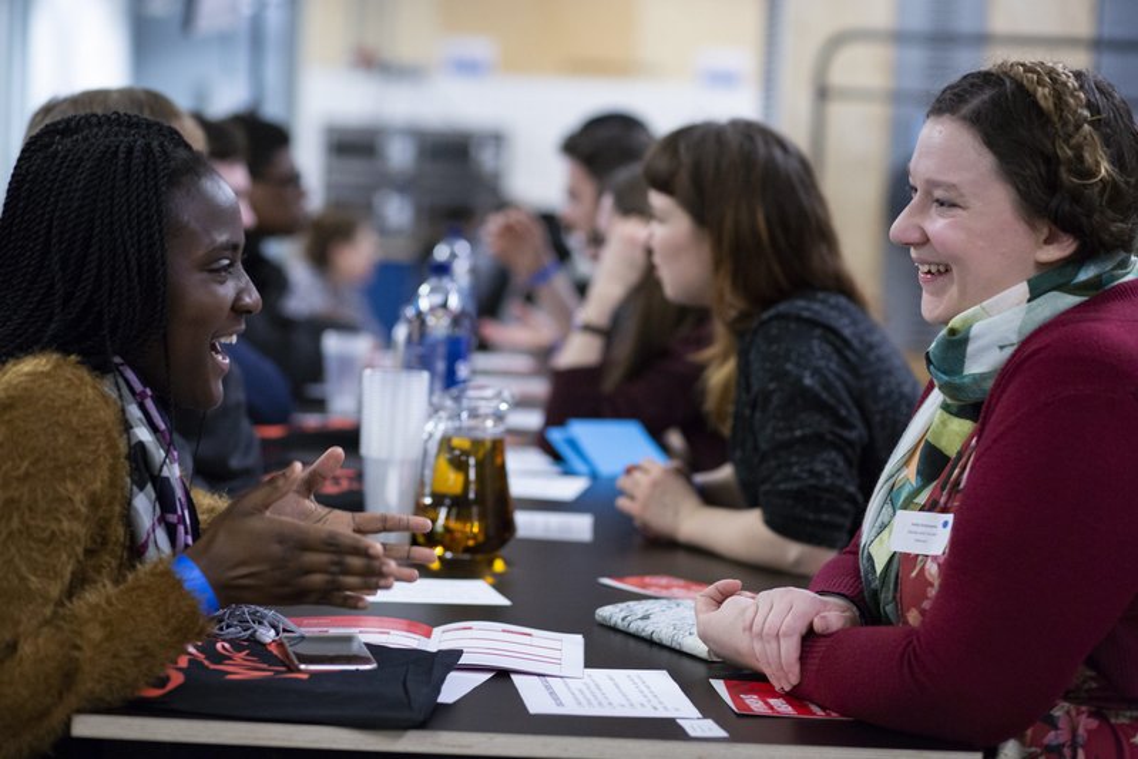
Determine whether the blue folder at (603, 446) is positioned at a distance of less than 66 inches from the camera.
no

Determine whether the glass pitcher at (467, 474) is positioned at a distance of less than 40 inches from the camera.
no

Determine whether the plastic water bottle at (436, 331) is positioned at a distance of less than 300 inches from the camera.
yes

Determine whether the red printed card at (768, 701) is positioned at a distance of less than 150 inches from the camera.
yes

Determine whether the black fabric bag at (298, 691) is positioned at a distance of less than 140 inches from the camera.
yes

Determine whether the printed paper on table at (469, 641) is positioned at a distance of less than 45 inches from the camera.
no

